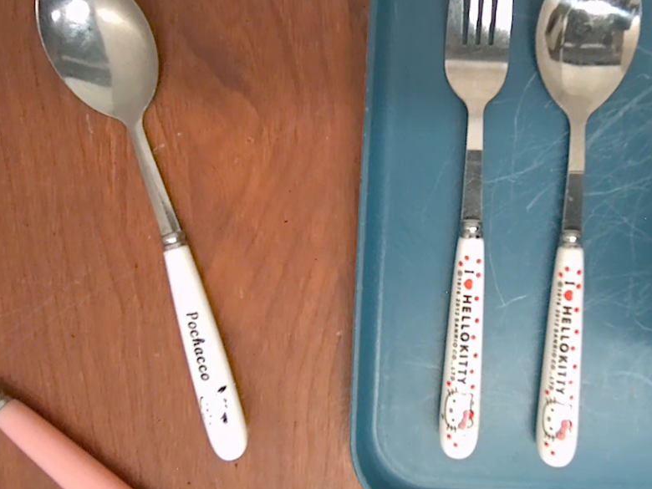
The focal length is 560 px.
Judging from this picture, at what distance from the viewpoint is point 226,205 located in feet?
0.727

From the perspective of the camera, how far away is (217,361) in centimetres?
22.1

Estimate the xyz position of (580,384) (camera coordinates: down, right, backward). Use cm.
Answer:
(5.3, 10.3, -21.4)

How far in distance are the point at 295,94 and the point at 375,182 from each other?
0.140 ft

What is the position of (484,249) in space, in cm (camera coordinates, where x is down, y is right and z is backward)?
(0.2, 6.2, -20.9)

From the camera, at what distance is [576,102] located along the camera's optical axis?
0.621 feet

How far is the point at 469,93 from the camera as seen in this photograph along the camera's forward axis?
19.6cm

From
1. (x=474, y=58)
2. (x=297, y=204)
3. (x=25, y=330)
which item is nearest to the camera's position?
(x=474, y=58)

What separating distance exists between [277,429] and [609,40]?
7.31 inches

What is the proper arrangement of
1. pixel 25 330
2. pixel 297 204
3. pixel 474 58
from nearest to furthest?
1. pixel 474 58
2. pixel 297 204
3. pixel 25 330

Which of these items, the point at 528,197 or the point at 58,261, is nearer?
the point at 528,197

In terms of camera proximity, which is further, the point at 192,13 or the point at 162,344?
the point at 162,344

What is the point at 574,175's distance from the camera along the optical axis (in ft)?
0.637

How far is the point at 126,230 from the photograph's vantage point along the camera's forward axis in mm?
228

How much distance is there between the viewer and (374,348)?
0.725 feet

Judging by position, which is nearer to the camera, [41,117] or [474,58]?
[474,58]

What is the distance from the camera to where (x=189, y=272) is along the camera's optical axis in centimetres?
22.0

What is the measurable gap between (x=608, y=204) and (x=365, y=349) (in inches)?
4.21

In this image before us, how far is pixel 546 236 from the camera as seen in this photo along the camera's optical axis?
20.5 cm

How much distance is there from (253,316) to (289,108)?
7.6 cm

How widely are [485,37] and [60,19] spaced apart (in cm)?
14.1

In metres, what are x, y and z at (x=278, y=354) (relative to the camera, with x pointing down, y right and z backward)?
(0.040, -0.016, -0.230)

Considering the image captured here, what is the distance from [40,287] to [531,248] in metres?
0.186
